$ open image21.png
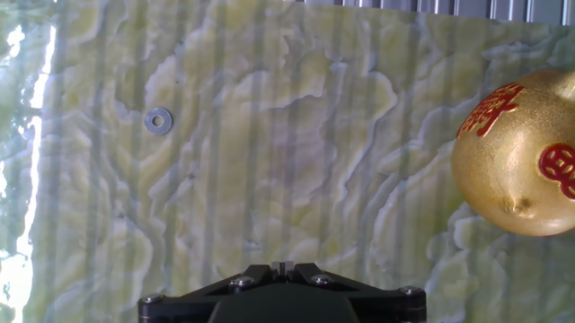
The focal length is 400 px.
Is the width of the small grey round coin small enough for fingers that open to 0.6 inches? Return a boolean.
false
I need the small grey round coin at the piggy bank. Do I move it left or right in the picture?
right
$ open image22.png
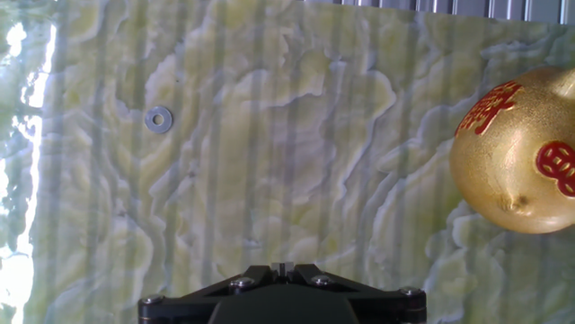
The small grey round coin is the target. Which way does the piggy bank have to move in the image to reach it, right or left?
left
